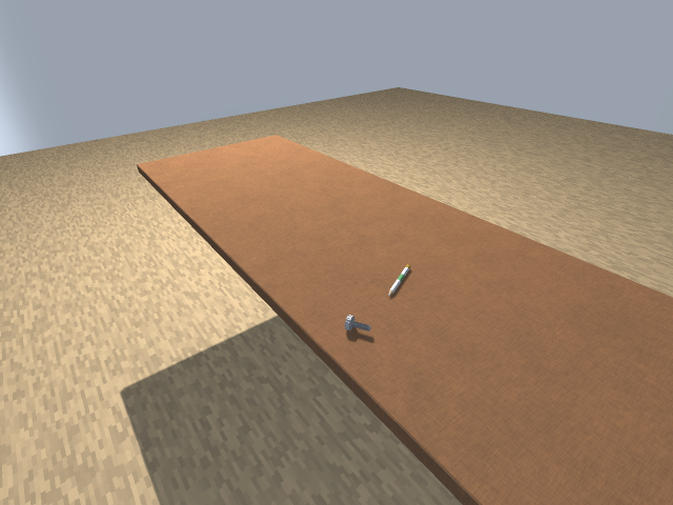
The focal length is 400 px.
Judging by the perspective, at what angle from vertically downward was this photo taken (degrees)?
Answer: 58 deg
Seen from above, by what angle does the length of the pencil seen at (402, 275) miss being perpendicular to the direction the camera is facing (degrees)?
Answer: 62 deg
